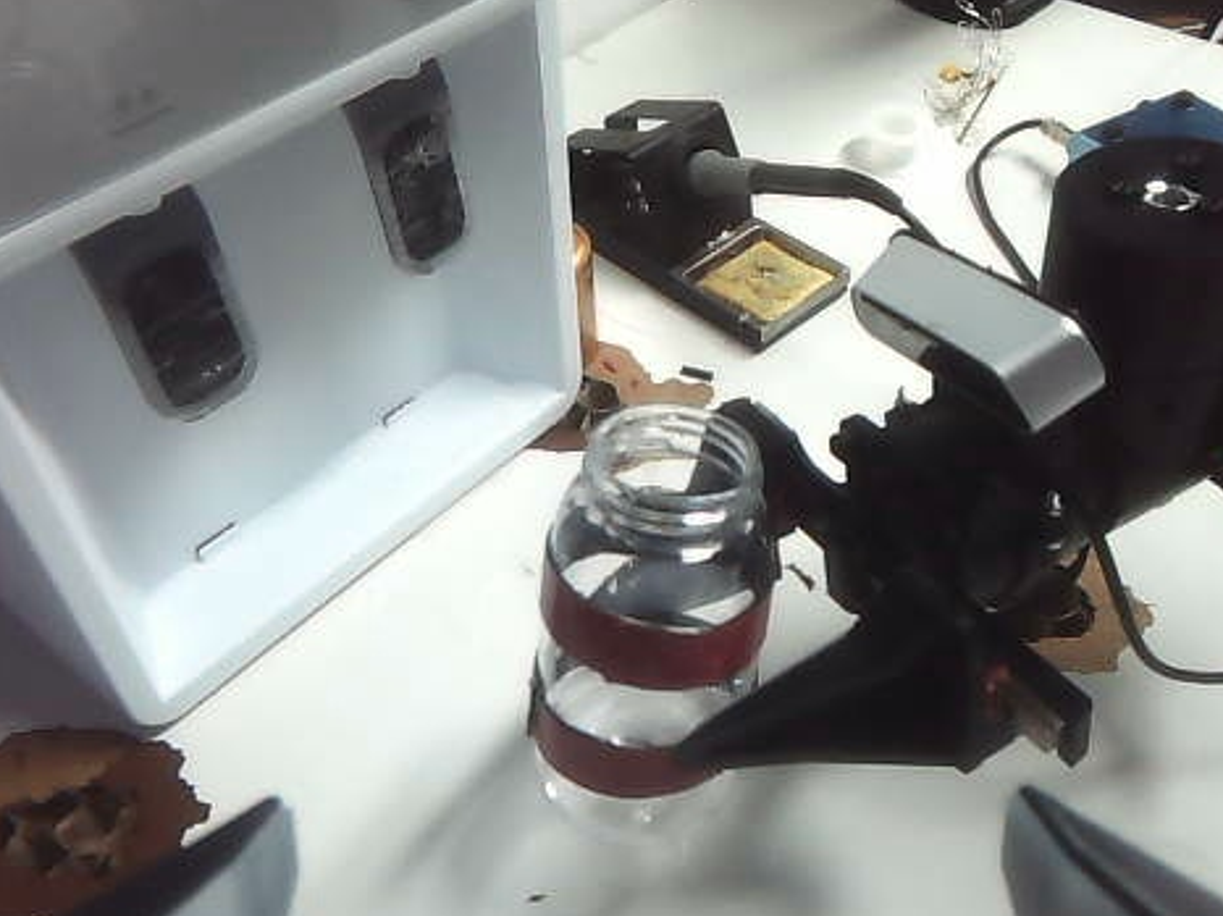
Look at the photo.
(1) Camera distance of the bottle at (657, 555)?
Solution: It's 0.28 metres away.
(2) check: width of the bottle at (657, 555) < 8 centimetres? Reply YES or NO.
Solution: YES
